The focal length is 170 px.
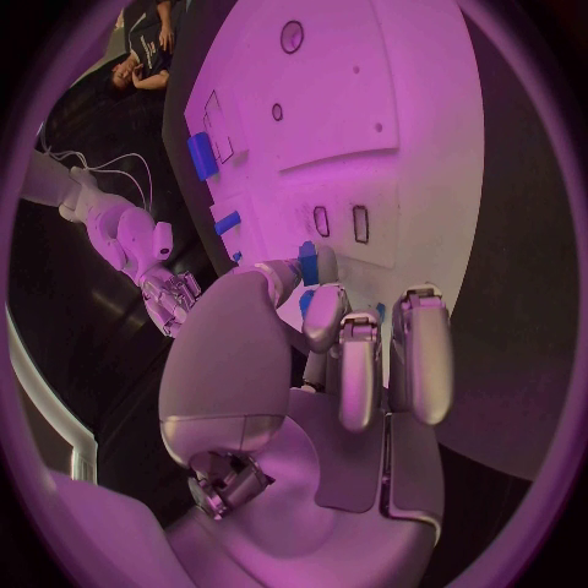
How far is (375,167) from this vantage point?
0.091 metres

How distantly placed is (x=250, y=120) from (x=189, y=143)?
0.414 ft

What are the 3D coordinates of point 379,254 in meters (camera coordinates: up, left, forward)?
(0.026, -0.065, 0.119)

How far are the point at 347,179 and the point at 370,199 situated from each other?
0.070ft

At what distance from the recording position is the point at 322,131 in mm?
95

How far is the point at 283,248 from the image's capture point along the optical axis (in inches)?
8.22

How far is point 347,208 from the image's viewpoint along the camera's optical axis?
0.118 metres

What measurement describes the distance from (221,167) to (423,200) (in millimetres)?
256

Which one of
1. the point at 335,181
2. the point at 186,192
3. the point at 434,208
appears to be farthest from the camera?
the point at 186,192

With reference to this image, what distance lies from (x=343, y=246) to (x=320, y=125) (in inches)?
3.22

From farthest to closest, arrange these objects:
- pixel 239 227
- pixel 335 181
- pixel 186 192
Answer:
pixel 186 192 → pixel 239 227 → pixel 335 181

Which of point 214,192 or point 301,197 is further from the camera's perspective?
point 214,192

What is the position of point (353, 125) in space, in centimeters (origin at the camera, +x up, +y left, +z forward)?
(8.6, -3.6, 8.0)

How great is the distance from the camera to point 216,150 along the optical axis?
17.4 centimetres

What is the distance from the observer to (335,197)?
120mm

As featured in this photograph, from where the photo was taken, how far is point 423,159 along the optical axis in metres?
0.068

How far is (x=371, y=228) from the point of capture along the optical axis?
0.112 meters

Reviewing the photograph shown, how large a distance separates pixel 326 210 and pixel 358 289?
0.072 m

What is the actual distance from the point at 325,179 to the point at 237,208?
149 millimetres

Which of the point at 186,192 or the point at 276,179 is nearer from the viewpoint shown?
the point at 276,179

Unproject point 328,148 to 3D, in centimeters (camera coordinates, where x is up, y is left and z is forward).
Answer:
(8.3, -2.3, 9.9)

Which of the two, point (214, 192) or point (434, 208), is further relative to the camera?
point (214, 192)

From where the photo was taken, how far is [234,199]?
21.3cm
